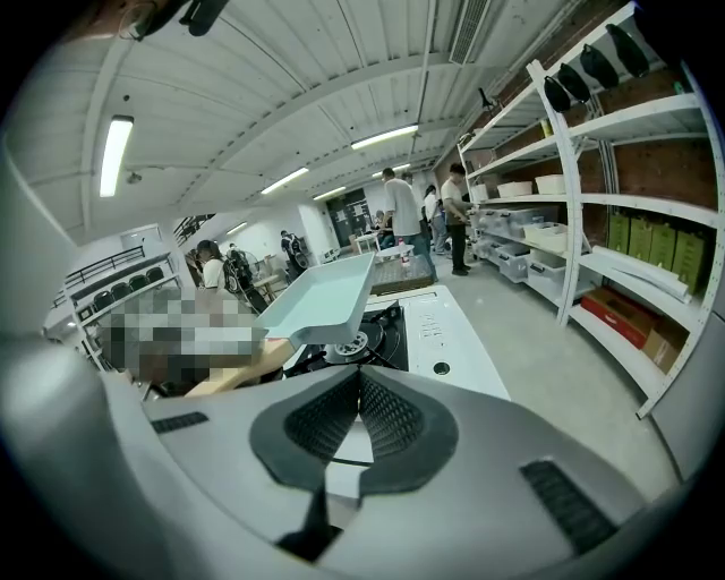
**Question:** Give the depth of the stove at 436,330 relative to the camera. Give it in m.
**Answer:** 0.287 m

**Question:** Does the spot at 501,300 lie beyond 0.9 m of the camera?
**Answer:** Yes

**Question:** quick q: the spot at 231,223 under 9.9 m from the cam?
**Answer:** Yes

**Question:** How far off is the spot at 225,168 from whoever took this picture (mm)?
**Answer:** 2206 mm

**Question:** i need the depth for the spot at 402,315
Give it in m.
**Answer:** 0.366 m

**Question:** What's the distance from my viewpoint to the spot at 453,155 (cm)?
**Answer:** 351.5 cm

